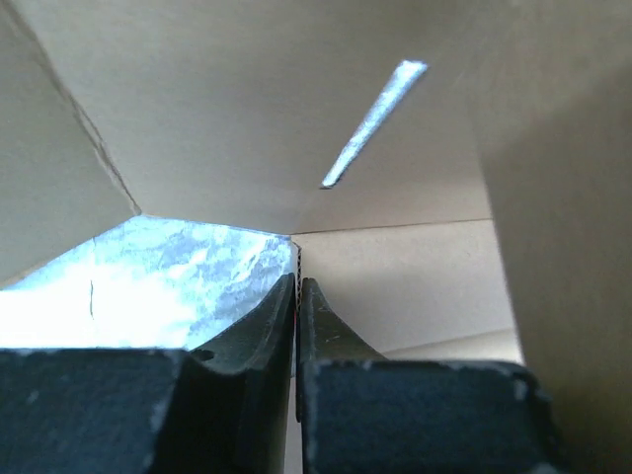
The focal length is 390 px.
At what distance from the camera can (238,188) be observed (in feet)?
0.437

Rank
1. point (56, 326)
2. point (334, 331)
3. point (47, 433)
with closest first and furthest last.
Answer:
point (47, 433) → point (334, 331) → point (56, 326)

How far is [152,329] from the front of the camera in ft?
0.509

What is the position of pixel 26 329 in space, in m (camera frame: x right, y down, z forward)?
(-0.106, 0.033, 0.140)

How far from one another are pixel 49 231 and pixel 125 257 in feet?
0.094

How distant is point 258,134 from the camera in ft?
0.323

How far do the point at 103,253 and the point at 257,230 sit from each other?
6.3 cm

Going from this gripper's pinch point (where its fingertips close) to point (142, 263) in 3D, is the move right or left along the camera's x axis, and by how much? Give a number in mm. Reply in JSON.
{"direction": "left", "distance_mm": 65}

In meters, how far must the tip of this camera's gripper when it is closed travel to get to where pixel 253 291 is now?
0.032

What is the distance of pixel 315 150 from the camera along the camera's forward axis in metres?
0.108

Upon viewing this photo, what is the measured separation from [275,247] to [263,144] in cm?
8.1

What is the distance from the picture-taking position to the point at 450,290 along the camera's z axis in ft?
0.655

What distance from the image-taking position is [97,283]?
0.151 meters

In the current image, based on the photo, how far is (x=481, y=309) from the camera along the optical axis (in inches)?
7.95

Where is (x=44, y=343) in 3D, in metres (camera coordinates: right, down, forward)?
(-0.100, 0.038, 0.142)

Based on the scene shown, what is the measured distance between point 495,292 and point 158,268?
0.547 ft

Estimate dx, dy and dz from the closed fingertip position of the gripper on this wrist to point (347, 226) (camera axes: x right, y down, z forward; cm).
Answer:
(2.1, -2.4, 3.7)

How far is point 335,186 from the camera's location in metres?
0.135

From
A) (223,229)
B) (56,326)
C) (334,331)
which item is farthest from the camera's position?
(223,229)

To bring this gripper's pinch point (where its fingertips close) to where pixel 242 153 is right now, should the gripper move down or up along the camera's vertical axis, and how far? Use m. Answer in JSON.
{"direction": "up", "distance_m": 0.042}

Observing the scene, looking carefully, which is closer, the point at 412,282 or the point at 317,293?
the point at 317,293

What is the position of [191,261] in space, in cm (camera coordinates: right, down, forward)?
(-5.3, 0.9, 16.5)

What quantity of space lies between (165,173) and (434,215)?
0.125 m

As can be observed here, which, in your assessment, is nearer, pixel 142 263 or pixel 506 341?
pixel 142 263

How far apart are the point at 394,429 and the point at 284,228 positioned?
0.485 ft

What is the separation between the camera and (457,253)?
0.205m
